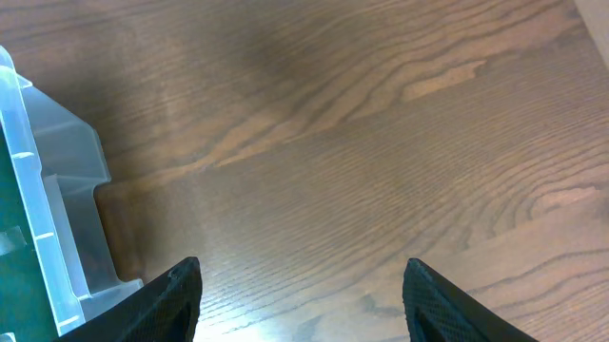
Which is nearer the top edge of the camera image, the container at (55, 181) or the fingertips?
the container at (55, 181)

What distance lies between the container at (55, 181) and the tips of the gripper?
7.6 in

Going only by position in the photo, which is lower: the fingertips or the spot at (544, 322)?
the spot at (544, 322)

